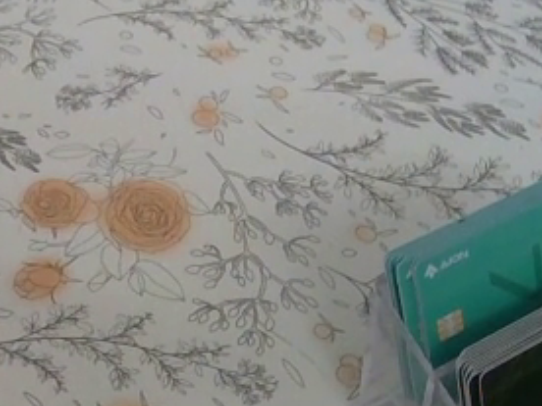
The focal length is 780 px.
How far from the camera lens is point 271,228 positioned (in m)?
0.347

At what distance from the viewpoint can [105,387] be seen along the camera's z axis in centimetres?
28.8

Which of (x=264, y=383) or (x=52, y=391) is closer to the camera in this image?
(x=52, y=391)

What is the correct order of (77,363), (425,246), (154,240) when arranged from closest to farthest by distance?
(425,246) < (77,363) < (154,240)

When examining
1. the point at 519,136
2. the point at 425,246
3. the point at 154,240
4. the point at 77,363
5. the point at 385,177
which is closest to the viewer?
the point at 425,246

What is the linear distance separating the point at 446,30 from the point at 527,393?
24.5cm

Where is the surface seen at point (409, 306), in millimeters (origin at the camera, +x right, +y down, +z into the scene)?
(44, 34, 263)

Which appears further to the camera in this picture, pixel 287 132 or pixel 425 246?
pixel 287 132

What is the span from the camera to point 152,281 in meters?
0.319

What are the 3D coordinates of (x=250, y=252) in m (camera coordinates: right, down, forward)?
(-0.010, 0.021, 0.338)

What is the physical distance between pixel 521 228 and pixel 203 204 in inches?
5.20

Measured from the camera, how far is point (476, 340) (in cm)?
28.0

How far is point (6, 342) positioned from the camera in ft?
0.950

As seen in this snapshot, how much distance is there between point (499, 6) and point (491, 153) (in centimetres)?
11.7

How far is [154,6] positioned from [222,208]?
139 mm

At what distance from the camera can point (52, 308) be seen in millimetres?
302

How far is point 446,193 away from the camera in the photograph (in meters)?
0.379

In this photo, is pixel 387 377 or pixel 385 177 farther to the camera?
pixel 385 177

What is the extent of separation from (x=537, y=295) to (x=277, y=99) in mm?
161

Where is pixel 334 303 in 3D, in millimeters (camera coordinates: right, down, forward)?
(25, 42, 331)

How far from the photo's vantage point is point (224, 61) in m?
0.405

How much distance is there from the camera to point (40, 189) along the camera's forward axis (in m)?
0.336

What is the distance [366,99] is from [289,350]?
0.495ft
